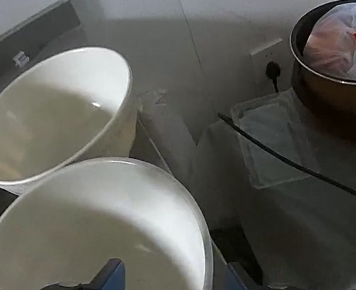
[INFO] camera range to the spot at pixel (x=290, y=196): 53 cm
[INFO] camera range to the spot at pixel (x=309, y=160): 55 cm
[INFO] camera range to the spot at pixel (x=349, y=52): 52 cm
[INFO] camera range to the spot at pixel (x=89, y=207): 24 cm
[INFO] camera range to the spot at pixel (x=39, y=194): 23 cm
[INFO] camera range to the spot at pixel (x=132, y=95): 27 cm
